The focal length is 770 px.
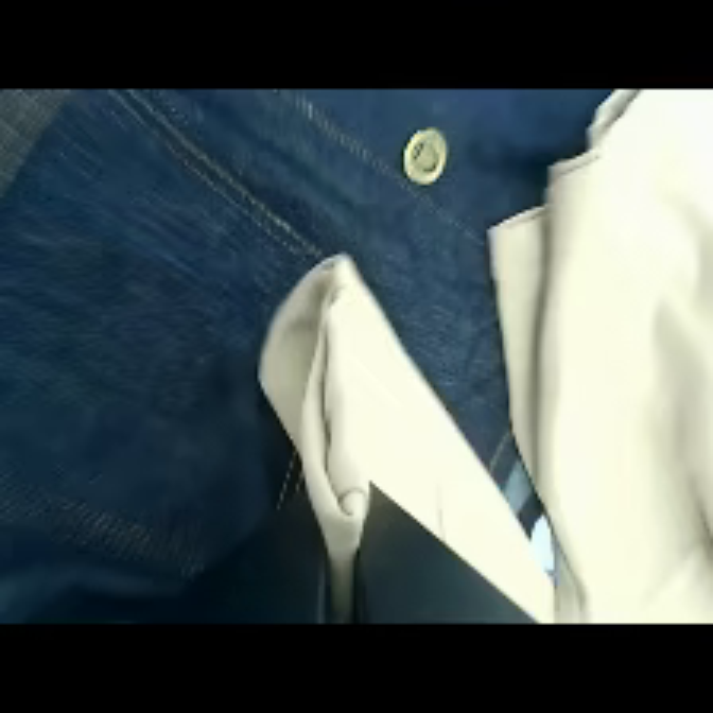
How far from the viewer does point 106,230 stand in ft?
0.803

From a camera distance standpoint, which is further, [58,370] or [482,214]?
[482,214]

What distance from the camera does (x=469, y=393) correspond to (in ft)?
1.114

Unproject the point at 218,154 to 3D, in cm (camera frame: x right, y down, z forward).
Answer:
(-3.9, -7.4, 26.4)

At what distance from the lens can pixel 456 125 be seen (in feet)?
1.063

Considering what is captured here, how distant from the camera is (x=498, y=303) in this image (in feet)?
1.131

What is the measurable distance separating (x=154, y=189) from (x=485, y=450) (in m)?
0.186

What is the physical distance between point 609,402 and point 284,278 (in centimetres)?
18.5

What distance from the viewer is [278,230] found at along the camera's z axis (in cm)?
27.9

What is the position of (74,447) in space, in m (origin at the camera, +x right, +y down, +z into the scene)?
(-0.081, 0.025, 0.242)

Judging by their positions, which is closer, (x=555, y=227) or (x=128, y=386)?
(x=128, y=386)

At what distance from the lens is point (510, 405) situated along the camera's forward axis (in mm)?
355

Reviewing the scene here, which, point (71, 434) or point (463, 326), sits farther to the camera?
point (463, 326)

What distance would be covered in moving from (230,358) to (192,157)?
2.75 inches

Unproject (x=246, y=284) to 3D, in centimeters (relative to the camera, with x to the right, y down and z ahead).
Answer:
(-3.0, -3.0, 27.3)

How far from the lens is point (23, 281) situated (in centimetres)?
23.3

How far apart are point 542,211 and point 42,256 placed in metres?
0.222

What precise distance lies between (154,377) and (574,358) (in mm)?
198

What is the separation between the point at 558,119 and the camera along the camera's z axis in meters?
0.358

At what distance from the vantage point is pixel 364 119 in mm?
297

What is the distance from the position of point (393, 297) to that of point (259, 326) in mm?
64
